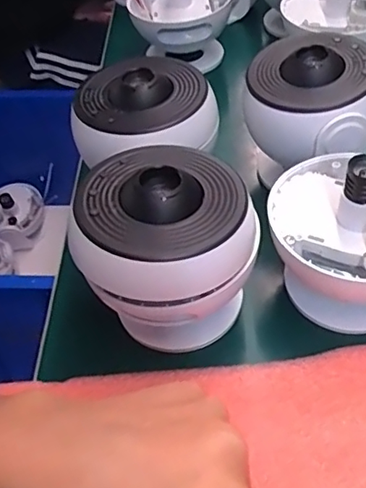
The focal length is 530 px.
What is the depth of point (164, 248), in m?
0.301
